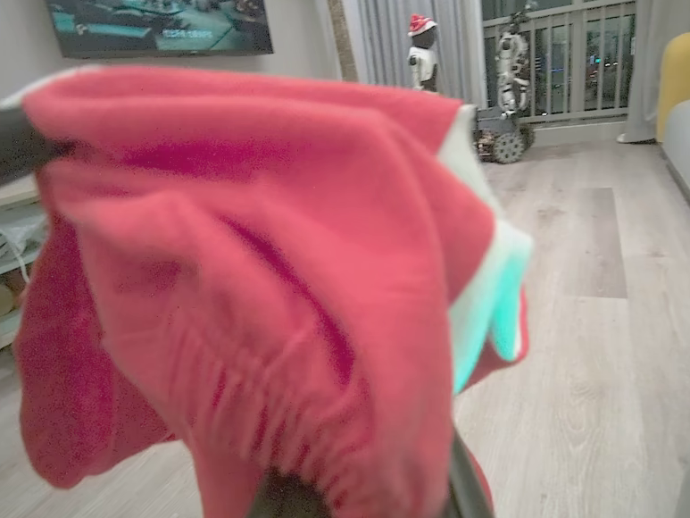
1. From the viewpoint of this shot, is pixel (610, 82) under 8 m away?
yes
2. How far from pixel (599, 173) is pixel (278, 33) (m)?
2.01 m
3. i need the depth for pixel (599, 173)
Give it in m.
2.39 m
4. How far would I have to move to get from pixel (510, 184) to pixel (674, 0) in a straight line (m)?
1.75 m
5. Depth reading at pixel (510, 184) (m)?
2.47 m
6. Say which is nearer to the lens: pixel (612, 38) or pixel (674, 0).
pixel (674, 0)
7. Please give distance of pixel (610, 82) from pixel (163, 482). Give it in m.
3.84 m
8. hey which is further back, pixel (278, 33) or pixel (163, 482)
pixel (278, 33)
